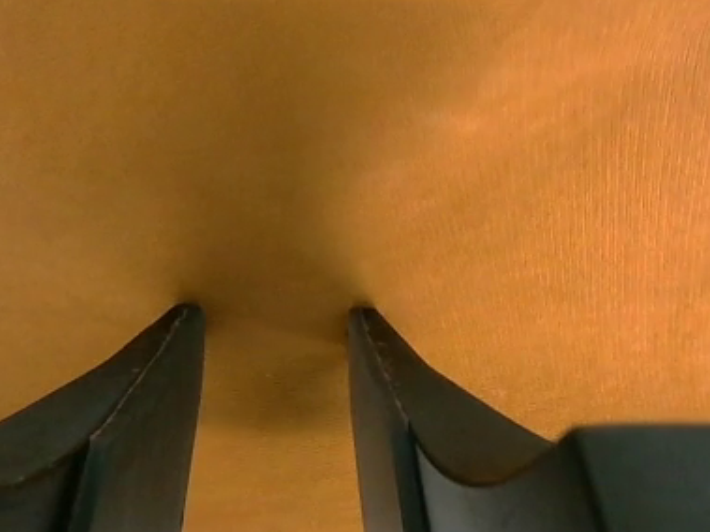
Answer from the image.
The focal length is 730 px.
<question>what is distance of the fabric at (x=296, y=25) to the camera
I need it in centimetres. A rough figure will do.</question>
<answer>The depth is 11 centimetres.</answer>
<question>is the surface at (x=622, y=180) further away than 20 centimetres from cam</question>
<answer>no</answer>
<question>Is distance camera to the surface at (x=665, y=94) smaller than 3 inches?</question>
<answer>no</answer>
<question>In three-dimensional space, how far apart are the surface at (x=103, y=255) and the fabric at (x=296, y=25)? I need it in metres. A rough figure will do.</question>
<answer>The distance is about 0.06 metres.</answer>
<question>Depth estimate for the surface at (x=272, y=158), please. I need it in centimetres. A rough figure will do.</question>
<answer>It's about 12 centimetres away.</answer>
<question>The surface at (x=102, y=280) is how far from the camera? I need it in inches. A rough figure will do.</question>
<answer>Somewhere near 6 inches.</answer>
